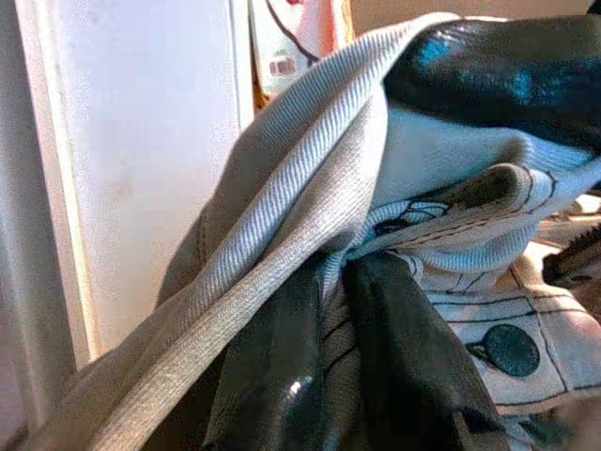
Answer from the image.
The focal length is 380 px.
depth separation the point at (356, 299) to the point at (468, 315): 2.3cm
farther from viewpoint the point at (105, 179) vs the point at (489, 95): the point at (105, 179)
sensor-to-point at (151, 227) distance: 32.2cm
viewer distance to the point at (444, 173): 8.2cm
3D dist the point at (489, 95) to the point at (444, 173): 1.7cm
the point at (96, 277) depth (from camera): 33.0cm
